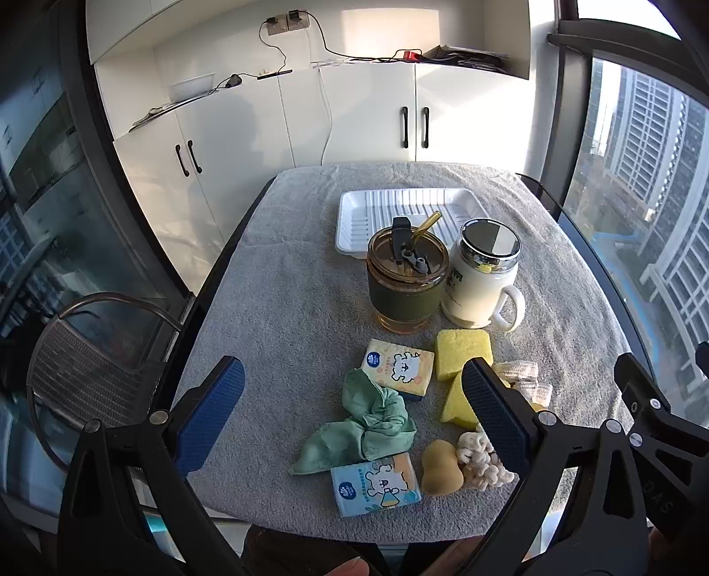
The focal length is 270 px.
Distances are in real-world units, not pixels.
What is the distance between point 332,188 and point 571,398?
2.015 ft

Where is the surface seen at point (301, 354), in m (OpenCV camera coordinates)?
(-0.062, 0.087, 0.325)

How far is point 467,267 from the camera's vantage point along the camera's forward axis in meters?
0.27

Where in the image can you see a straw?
[426, 224]

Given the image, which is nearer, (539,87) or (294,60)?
(539,87)

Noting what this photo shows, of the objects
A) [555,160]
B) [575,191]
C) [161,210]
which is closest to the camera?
[555,160]

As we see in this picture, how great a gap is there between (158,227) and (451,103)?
1245mm

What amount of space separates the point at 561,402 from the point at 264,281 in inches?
18.12

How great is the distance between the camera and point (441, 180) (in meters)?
0.60

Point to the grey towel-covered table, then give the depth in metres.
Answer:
[283,310], 0.376 metres

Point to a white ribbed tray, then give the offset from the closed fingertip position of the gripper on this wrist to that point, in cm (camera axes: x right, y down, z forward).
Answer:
(408, 208), offset (11.3, -18.3, 39.0)

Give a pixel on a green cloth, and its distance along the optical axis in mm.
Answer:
[368,426], 229 mm

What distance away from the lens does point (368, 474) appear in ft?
0.66

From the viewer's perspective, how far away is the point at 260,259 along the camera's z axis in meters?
0.46

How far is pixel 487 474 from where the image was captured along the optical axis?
0.593 ft

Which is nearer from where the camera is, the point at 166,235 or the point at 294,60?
the point at 294,60

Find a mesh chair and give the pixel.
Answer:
(88, 367)

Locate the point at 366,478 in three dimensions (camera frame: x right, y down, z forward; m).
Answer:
(0.013, 0.173, 0.198)

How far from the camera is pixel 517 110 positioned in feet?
1.92

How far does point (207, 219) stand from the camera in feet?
3.17

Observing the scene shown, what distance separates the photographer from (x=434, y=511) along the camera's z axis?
18.5cm

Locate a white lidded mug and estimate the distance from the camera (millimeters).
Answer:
(480, 275), 265 millimeters

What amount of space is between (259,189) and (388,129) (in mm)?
473
